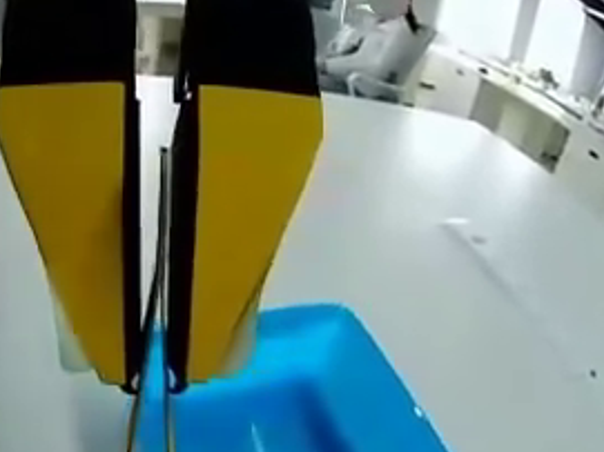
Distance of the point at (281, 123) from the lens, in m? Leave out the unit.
0.072

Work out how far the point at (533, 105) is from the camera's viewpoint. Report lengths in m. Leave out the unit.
2.730

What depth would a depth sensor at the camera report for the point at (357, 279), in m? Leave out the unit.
0.375

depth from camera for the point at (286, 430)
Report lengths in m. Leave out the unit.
0.229

